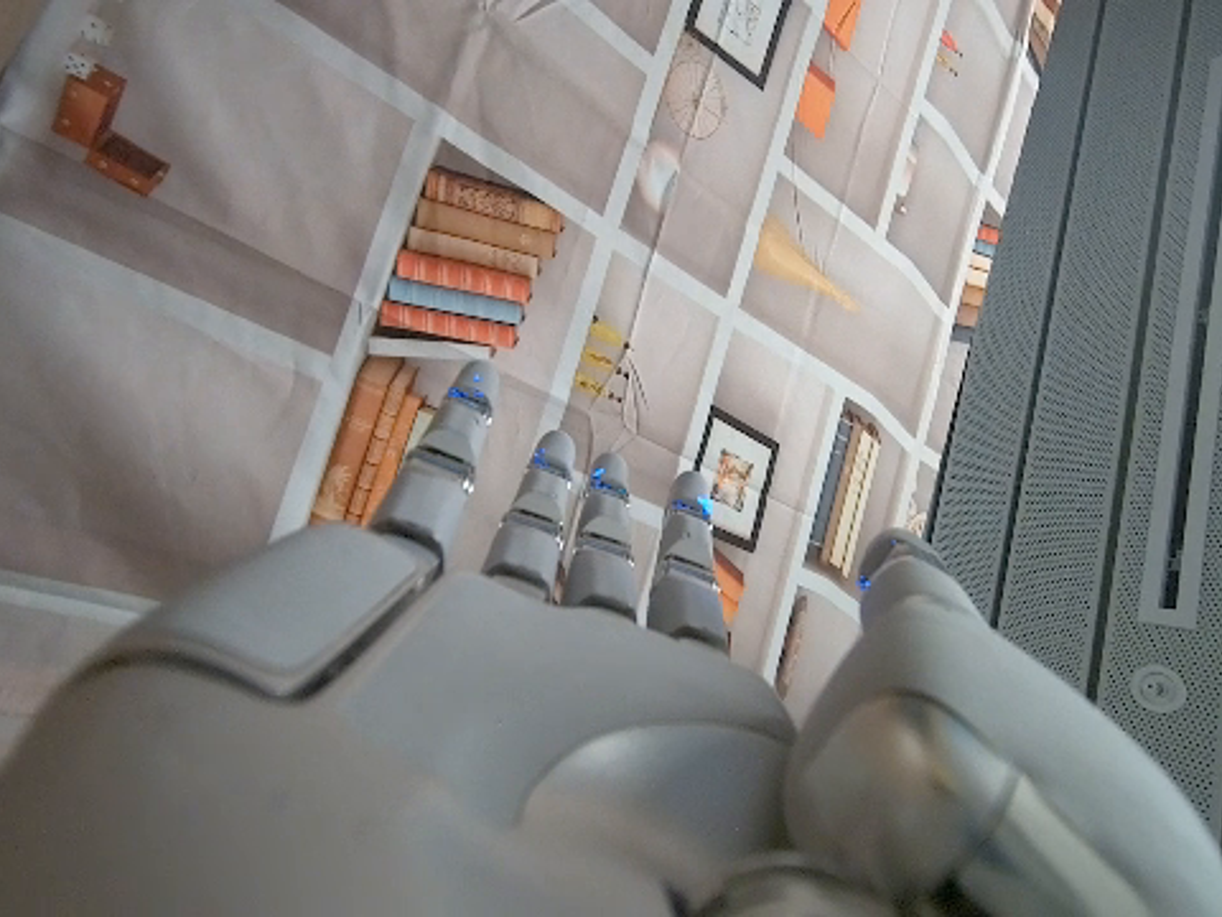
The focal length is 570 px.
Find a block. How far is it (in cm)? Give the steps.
Pixel: (92, 98)
Edges: (71, 141), (102, 68)
Span in the image = √((102 - 71)² + (141 - 68)²) = 79 px
Physical span ≈ 4.6 cm
Depth = focal length · physical span / span in the image = 570 · 4.6 / 79 = 33.2 cm
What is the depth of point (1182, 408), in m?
1.122
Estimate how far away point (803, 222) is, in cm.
60.1
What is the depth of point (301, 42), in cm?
39.3
